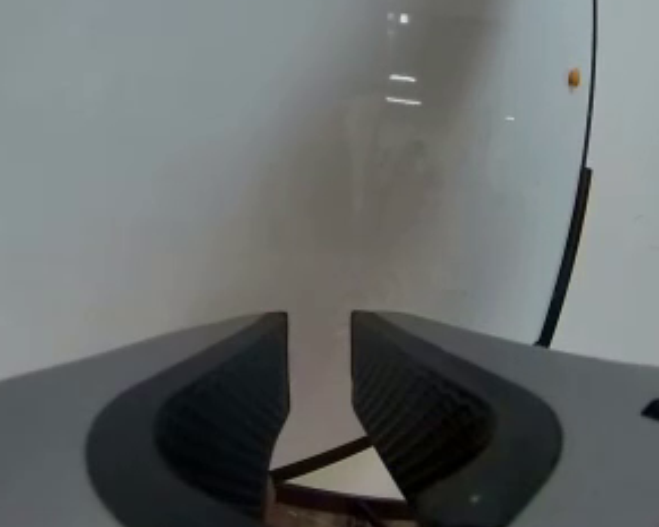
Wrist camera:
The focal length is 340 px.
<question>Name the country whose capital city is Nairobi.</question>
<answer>Nairobi is the capital of Kenya.</answer>
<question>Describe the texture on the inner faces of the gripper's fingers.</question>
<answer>Ridged, with dark grooves</answer>
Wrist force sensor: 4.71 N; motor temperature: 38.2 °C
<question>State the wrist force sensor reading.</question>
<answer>4.71 N</answer>
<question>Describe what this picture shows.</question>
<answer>Two dark gripper fingers reach in from the bottom edge over a glossy pale surface with light reflections, a thin black curved line and a small orange spot on the right.</answer>
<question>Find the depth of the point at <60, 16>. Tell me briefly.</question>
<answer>It's 96 mm away.</answer>
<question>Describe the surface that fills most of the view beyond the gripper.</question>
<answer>A shiny, pale grey surface</answer>
